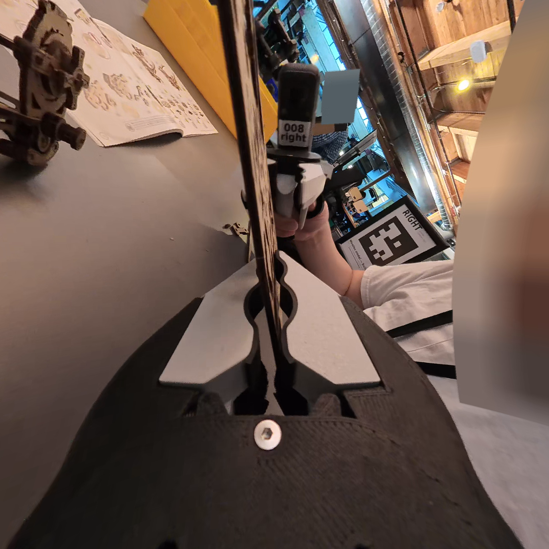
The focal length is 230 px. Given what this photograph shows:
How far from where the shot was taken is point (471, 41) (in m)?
3.18

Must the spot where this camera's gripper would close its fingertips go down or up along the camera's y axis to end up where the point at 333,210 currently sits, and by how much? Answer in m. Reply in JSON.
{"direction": "up", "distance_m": 1.336}

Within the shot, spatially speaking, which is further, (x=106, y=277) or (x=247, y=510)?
(x=106, y=277)

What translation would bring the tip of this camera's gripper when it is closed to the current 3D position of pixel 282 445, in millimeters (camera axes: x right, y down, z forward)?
(2, 51, -104)

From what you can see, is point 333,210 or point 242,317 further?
point 333,210

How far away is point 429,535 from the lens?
1.49 inches

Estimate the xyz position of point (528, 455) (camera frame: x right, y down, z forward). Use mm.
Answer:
(231, 164, 209)

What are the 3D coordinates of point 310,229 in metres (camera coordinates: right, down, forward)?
(0.054, -0.068, 0.351)

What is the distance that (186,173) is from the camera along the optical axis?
0.896 feet

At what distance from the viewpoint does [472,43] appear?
3113mm

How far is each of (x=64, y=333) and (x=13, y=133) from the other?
108 mm

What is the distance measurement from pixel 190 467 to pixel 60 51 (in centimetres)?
18.6

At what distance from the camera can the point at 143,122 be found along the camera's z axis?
0.757 ft

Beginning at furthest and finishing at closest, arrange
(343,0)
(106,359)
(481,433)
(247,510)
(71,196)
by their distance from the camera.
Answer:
(343,0)
(481,433)
(71,196)
(106,359)
(247,510)

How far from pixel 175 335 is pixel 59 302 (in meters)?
0.08

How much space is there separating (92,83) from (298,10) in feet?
23.58

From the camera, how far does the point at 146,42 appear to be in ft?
1.18

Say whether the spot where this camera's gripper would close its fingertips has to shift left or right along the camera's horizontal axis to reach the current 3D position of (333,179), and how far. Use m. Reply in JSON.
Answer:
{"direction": "right", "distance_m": 0.586}

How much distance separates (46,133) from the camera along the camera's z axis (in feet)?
0.41

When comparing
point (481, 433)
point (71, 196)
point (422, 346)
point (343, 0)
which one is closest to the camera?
point (71, 196)

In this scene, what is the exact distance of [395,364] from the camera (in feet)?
0.23

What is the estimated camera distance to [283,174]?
0.893 feet

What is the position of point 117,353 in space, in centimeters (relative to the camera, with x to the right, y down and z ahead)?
(-8.6, 4.3, 12.6)

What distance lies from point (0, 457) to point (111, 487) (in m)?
0.08

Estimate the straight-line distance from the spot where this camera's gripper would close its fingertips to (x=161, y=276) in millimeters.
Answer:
89

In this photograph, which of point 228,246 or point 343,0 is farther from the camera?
point 343,0
